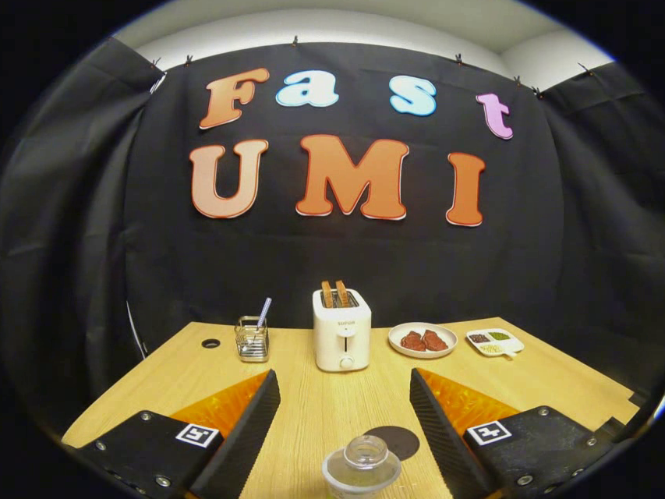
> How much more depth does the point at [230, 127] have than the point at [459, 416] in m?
0.630 metres
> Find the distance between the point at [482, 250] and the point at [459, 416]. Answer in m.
0.837 metres
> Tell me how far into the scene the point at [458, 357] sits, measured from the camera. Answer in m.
0.500 metres
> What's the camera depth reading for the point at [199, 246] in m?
0.734 metres
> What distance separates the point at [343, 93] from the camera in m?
0.710 metres
